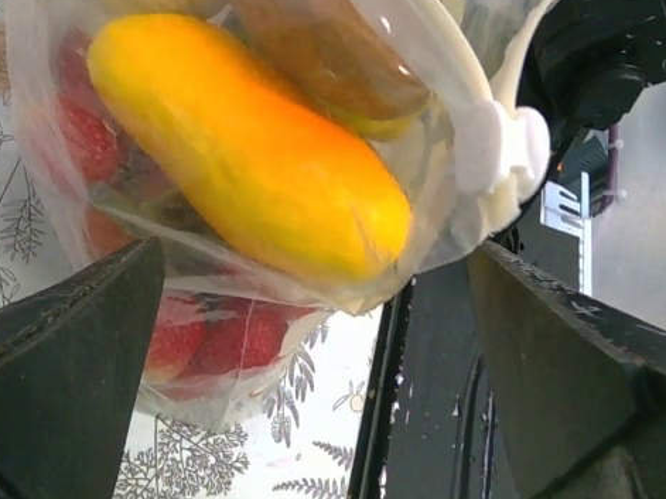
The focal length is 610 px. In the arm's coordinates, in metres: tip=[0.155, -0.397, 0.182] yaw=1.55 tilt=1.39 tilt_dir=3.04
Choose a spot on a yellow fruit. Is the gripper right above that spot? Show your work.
Yellow fruit: pixel (283, 180)
Going straight down, the gripper lands at: (285, 282)
Offset right in the picture: about -0.006 m
Offset up in the picture: about 0.022 m
Picture right, in the arm's axes = (cos(yaw), sin(yaw)) = (cos(1.55), sin(1.55)) = (0.021, 1.000)
Picture up, in the arm's axes = (-sin(yaw), cos(yaw)) = (-1.000, 0.021)
Move = offset right * picture right + offset up * picture up = -0.006 * (0.021, 1.000) + 0.022 * (-1.000, 0.021) = (-0.022, -0.006) m
Target = tip + move = (0.155, -0.397) + (-0.022, -0.006) = (0.133, -0.403) m
Length of the move = sqrt((-0.022)^2 + (-0.006)^2) = 0.023 m
Lined up (within 0.02 m)? 0.023 >= 0.02, so no
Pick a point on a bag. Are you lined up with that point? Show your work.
Bag: pixel (267, 122)
Going straight down, the gripper lands at: (285, 282)
Offset right in the picture: about -0.012 m
Offset up in the picture: about 0.040 m
Picture right, in the arm's axes = (cos(yaw), sin(yaw)) = (cos(1.55), sin(1.55)) = (0.021, 1.000)
Picture up, in the arm's axes = (-sin(yaw), cos(yaw)) = (-1.000, 0.021)
Move = offset right * picture right + offset up * picture up = -0.012 * (0.021, 1.000) + 0.040 * (-1.000, 0.021) = (-0.040, -0.011) m
Target = tip + move = (0.155, -0.397) + (-0.040, -0.011) = (0.115, -0.408) m
Length of the move = sqrt((-0.040)^2 + (-0.011)^2) = 0.041 m
Lined up (within 0.02 m)? 0.041 >= 0.02, so no
